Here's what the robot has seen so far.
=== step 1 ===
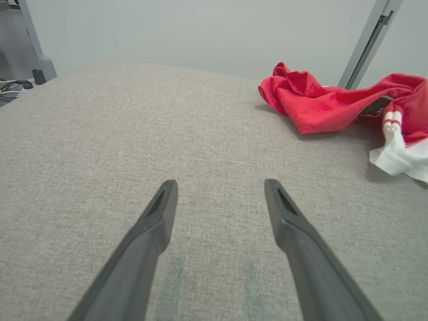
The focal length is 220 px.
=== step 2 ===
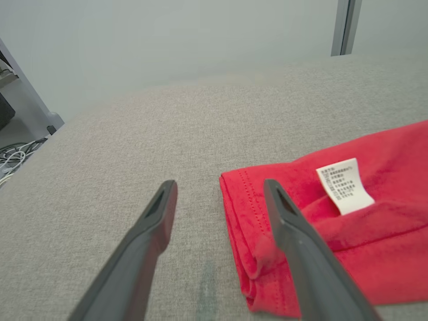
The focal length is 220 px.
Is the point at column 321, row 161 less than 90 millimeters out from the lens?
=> no
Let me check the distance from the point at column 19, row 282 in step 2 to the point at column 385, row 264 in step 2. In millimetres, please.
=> about 253 millimeters
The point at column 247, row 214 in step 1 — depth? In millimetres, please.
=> about 168 millimeters
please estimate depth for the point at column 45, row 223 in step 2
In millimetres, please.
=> about 201 millimeters
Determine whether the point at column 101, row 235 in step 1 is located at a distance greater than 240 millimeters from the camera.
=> no
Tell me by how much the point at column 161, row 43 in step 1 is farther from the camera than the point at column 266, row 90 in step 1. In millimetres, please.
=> about 395 millimeters
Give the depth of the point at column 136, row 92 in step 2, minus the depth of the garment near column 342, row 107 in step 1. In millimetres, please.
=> 192 millimeters
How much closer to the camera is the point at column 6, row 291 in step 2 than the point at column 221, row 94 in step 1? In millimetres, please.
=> 162 millimeters
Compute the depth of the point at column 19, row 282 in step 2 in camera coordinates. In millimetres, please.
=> about 163 millimeters
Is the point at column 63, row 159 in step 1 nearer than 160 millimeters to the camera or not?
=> no
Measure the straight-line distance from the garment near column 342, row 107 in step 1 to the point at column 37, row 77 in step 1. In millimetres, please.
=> about 1280 millimeters
